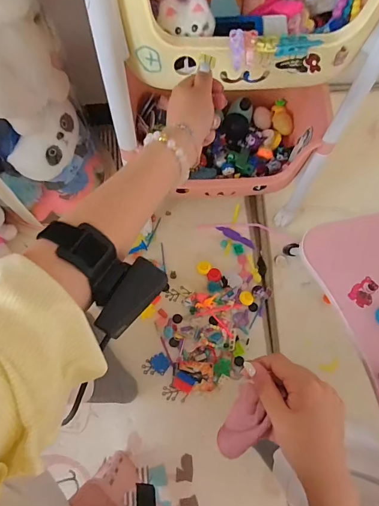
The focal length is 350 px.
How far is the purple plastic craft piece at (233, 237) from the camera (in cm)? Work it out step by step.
Endpoints: (217, 226), (254, 247)
True size ~ 10.0 cm
Apparent size = sqrt((254 - 217)**2 + (247 - 226)**2) = 43 px
Depth = focal length * true size / apparent size = 350 * 10.0 / 43 = 81.4 cm
